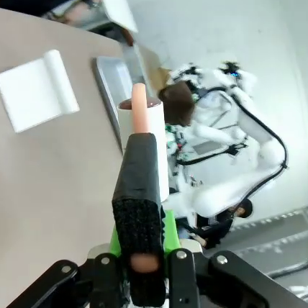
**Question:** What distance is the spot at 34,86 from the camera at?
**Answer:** ~0.38 meters

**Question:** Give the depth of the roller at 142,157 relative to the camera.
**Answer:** ~0.14 meters

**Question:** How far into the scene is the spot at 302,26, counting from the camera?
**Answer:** ~2.66 meters

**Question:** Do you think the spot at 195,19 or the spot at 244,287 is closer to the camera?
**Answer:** the spot at 244,287

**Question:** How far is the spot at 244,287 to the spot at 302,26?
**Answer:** ~3.59 meters

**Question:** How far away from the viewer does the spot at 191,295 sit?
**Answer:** ~0.09 meters

